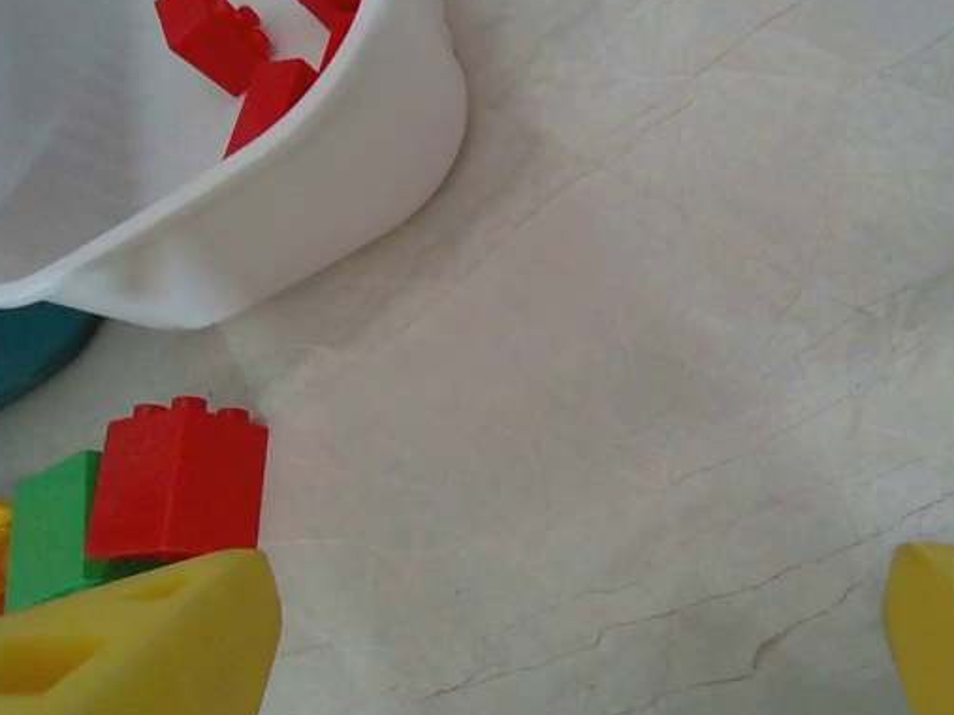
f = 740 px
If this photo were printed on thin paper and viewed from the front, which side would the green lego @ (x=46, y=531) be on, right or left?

left

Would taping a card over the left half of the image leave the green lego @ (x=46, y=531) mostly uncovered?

no

